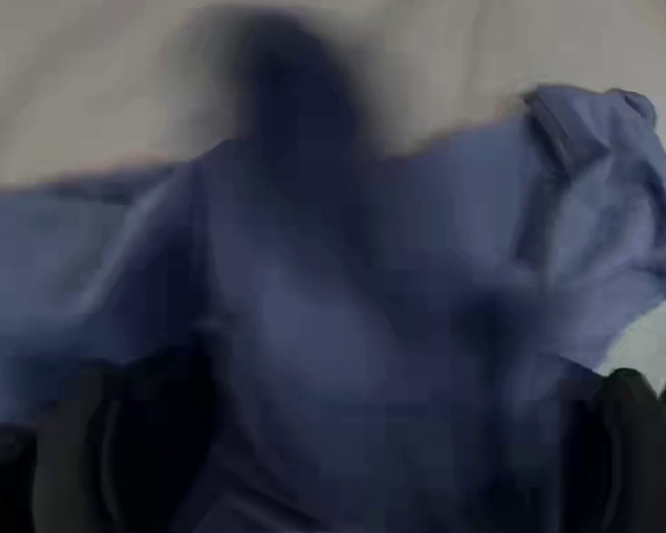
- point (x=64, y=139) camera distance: 0.112m.
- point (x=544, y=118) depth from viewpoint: 0.197m.
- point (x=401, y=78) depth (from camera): 0.165m.
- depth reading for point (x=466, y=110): 0.178m.
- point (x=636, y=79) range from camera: 0.289m.
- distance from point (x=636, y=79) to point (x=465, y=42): 0.274m.
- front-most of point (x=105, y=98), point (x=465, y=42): Point (x=105, y=98).
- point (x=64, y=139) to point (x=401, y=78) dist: 0.147m.
